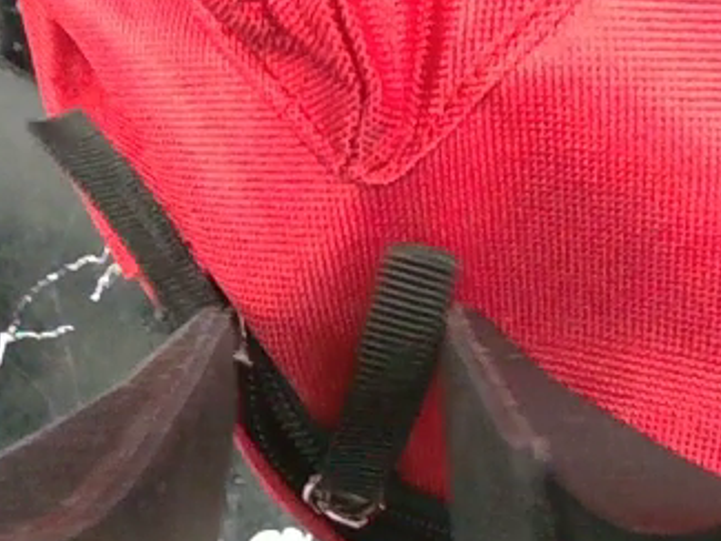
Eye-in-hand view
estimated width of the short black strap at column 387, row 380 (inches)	0.4
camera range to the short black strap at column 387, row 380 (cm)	14.0
